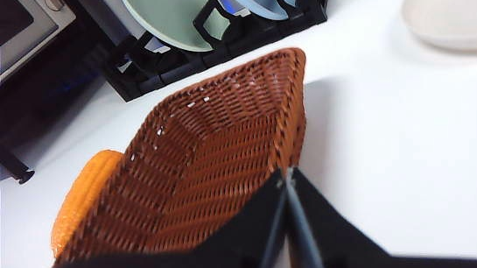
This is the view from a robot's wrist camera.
If the camera image were mistakenly flipped horizontally, would the corn appear to the right or left of the gripper? Answer: right
Which side of the corn do I nudge, right or left, so it ends up farther from the middle of the image? Answer: right
